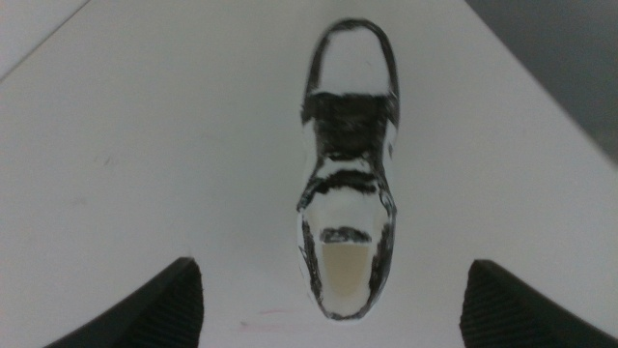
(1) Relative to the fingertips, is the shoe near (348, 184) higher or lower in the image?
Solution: Higher.
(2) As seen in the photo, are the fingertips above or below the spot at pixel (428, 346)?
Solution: Above.
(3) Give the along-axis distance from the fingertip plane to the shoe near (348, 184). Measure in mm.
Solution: 96 mm.
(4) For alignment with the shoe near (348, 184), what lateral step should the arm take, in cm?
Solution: 1.2 cm to the right.
